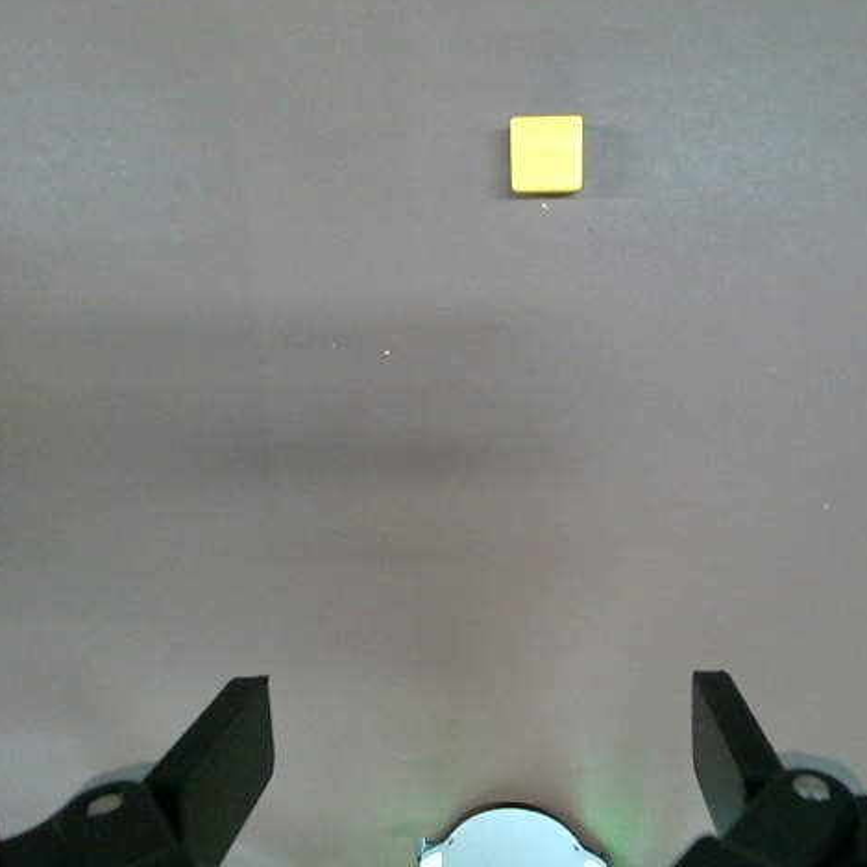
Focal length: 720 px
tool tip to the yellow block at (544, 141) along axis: 14.2 in
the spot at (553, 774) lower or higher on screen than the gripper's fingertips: lower
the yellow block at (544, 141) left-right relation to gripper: right
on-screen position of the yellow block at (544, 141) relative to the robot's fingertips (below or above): above
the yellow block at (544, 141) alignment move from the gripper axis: right: 1.0 in, up: 8.6 in
